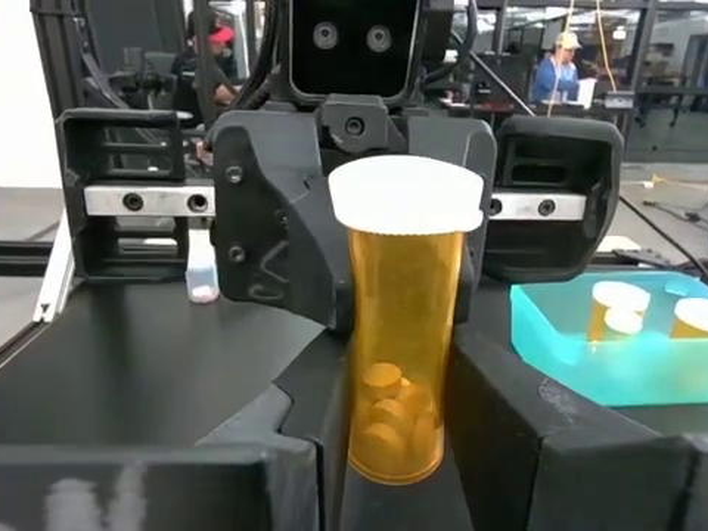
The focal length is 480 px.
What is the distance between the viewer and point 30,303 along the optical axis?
54.5cm

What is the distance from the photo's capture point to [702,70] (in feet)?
13.264

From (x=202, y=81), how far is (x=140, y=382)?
4.805ft

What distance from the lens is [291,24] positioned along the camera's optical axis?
16.1 cm

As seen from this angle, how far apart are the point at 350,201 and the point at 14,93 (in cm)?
441.7

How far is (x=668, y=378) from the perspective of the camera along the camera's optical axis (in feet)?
1.229

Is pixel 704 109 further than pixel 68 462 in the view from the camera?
Yes

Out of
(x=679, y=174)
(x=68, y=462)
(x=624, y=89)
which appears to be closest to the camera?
(x=68, y=462)

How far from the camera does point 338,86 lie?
6.87 inches

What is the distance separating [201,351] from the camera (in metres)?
0.457

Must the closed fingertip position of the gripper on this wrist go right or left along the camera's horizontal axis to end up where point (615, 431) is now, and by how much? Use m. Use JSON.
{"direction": "right", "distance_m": 0.022}

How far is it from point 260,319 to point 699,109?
5.161m

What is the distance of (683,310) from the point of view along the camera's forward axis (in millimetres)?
406

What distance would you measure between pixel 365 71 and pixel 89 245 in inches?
4.41

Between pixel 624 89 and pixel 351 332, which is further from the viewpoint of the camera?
pixel 624 89

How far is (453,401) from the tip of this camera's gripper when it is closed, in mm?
19

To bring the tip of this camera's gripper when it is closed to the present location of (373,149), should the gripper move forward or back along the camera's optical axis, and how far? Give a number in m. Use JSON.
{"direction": "forward", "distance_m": 0.053}

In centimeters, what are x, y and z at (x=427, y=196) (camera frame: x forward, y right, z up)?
(7.5, 1.1, 1.1)

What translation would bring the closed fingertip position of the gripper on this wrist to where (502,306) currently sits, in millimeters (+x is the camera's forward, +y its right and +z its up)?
(438, 157, -28)

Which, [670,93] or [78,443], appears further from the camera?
[670,93]

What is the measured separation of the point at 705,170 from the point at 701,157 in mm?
134

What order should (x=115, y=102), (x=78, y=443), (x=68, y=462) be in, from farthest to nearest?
(x=115, y=102), (x=78, y=443), (x=68, y=462)

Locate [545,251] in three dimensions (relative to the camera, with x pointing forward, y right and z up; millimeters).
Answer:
(185, 73, 5)

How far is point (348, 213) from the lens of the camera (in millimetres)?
76

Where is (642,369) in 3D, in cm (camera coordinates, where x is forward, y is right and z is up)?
(36.9, 22.3, -8.0)

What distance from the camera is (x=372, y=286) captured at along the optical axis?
79mm

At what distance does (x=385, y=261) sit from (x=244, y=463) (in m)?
0.045
